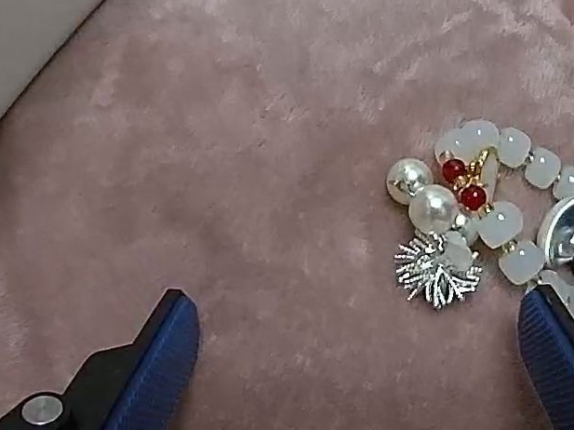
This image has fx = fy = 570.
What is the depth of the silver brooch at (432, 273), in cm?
13.6
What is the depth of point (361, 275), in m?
0.128
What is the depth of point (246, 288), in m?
0.123
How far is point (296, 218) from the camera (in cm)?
13.4
